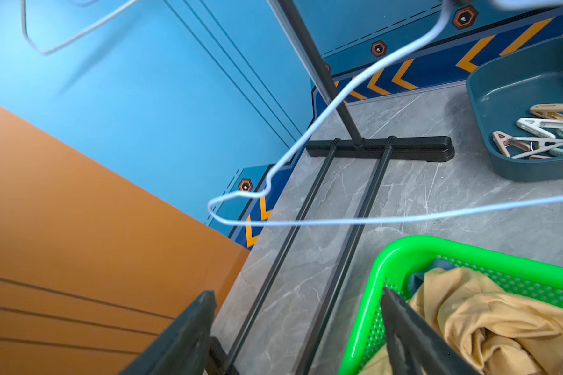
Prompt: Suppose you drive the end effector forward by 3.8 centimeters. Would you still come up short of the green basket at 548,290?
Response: Yes

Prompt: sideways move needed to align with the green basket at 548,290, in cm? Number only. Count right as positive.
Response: 24.6

